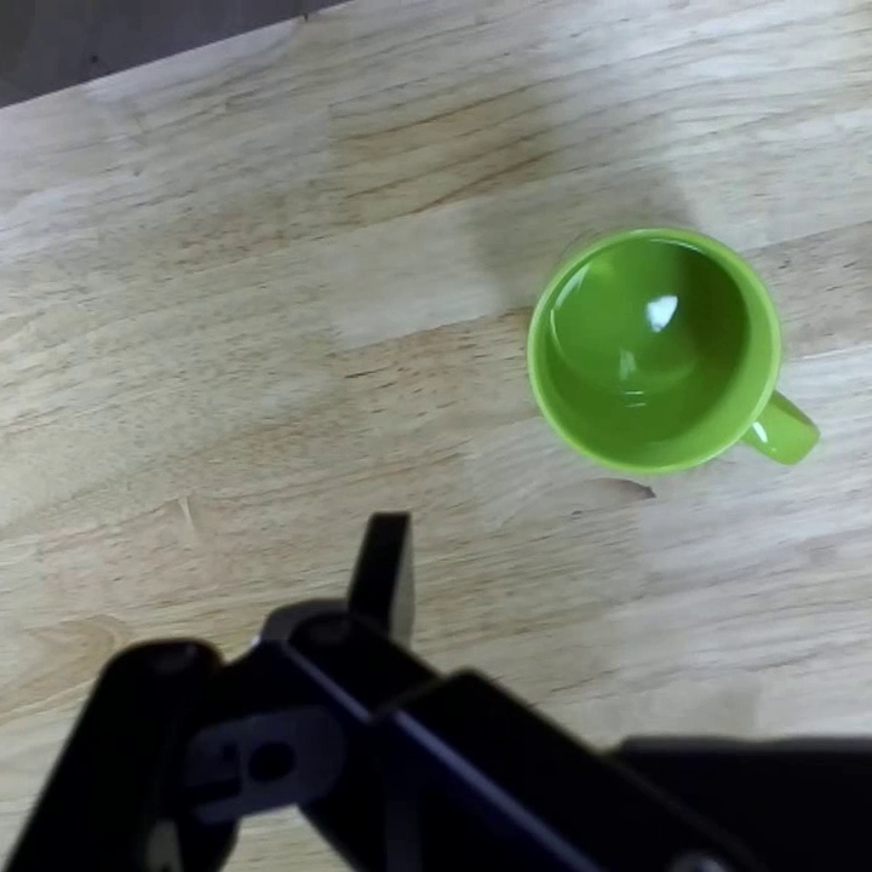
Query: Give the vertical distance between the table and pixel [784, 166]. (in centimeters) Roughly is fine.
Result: 0cm.
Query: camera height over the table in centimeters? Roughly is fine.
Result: 39cm.
